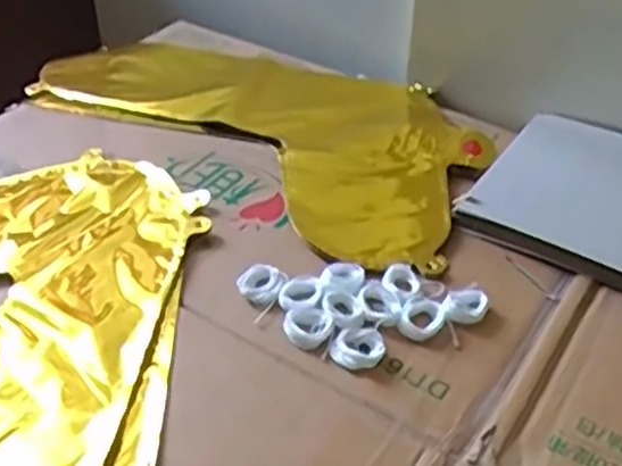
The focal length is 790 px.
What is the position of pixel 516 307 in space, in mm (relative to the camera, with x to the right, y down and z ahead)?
(132, 48, 506)

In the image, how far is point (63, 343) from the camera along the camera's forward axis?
461mm

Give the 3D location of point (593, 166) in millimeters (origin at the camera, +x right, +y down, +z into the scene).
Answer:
(216, -51, 605)

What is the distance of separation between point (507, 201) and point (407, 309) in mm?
132

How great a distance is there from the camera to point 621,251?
0.54 m

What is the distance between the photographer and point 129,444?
0.41 m

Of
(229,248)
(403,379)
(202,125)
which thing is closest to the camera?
(403,379)

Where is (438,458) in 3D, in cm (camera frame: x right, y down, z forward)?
(6.6, 11.8, 41.2)

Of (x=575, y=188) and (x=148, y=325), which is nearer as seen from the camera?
(x=148, y=325)

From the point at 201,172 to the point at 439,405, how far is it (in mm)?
278

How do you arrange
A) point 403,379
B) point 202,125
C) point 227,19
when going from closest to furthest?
point 403,379 → point 202,125 → point 227,19

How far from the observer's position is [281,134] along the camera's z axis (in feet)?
2.14

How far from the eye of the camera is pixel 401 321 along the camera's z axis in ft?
1.57

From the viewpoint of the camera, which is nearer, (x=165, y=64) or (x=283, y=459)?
(x=283, y=459)

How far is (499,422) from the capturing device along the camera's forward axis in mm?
432

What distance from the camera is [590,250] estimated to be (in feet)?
1.76

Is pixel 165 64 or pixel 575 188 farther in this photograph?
pixel 165 64

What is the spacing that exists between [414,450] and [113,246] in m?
0.24

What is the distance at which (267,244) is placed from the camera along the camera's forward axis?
21.49 inches

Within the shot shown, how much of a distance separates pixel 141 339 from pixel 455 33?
400 millimetres

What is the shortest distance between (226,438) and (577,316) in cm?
23.6

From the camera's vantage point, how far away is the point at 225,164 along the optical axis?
62.8cm

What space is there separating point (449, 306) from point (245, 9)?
938mm
